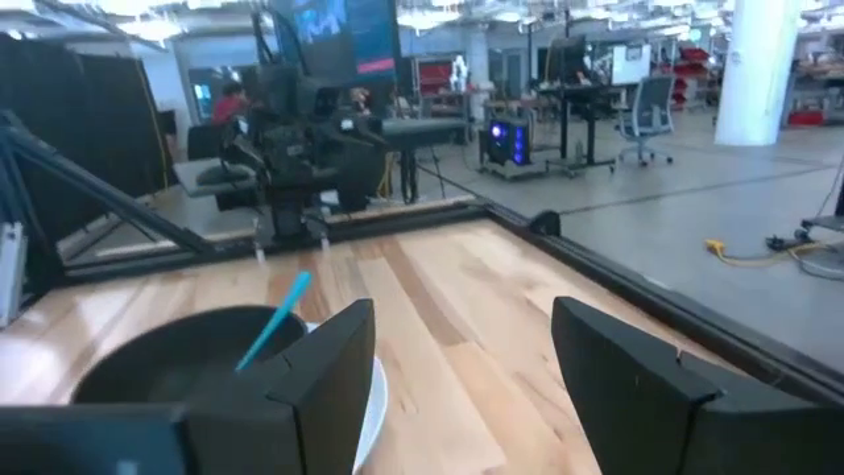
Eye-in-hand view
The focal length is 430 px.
Input: For alignment with the small black bowl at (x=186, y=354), how should the TCP move sideways and vertically in the tool frame? Use cm. Round it. Say it as you would aloud.
Output: twenty centimetres left and fifteen centimetres down
Input: How far must you still advance to be level with the small black bowl? Use cm. Round it. Say it as you would aloud.
Output: twenty centimetres
